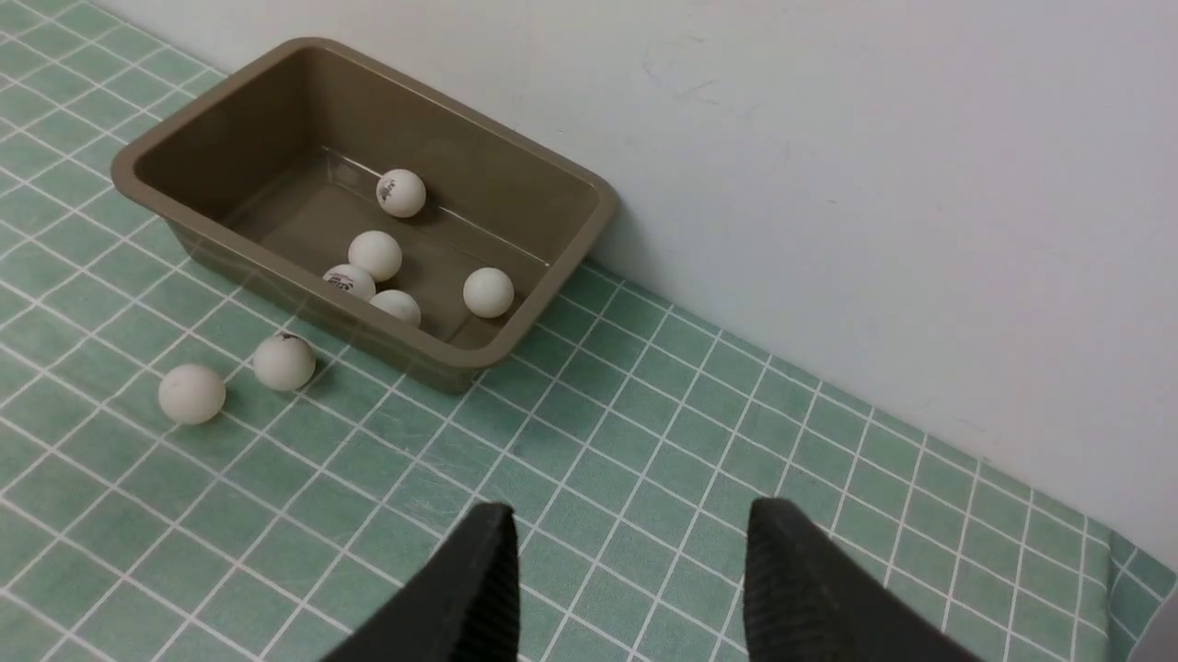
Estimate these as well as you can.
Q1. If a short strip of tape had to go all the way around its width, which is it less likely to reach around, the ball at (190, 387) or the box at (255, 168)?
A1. the box

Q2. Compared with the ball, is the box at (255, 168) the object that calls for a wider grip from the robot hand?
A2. yes

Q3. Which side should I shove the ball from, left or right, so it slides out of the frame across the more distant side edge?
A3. left

